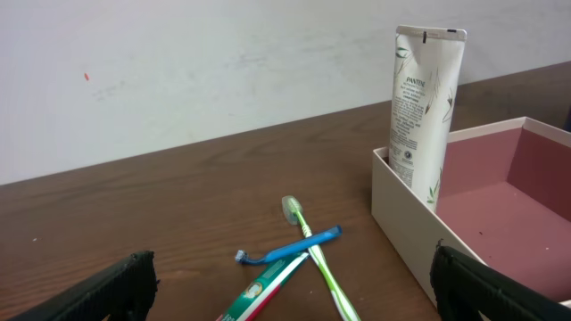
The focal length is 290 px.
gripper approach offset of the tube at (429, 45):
6.6 inches
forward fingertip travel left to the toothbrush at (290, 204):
9.3 inches
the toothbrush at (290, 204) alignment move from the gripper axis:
0.1 inches to the right, then 5.5 inches down
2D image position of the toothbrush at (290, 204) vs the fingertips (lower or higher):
higher
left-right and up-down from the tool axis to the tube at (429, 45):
4.3 inches to the right, then 2.1 inches up
